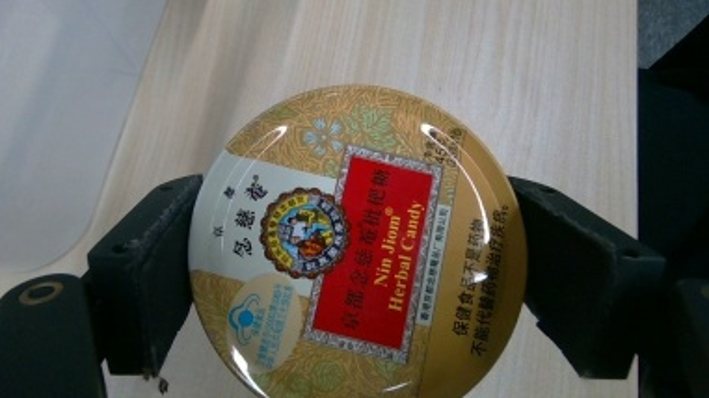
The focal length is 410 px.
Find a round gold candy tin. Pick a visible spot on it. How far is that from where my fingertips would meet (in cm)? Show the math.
Where the fingertips would meet: at (349, 201), depth ≈ 11.4 cm
Round gold candy tin: at (356, 244), depth ≈ 7.8 cm
Ahead = object depth - fingertip depth = 7.8 - 11.4 = -3.6 cm
Right of the fingertips ≈ -0.2 cm
Down from the fingertips ≈ 0.6 cm
Straight-line distance = sqrt(ahead^2 + right^2 + down^2) = sqrt((-3.6)^2 + (-0.2)^2 + 0.6^2) = 3.7 cm
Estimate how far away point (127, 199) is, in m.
0.17
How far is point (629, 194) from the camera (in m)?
0.18
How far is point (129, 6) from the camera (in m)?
0.19
